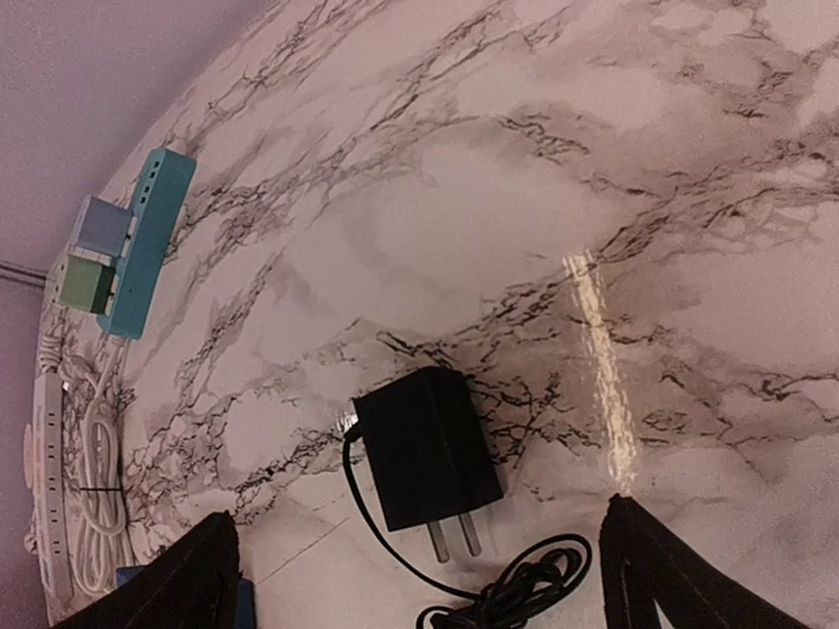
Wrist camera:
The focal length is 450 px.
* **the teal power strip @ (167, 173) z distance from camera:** 31.5 centimeters
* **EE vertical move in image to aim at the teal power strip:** up
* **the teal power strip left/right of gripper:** left
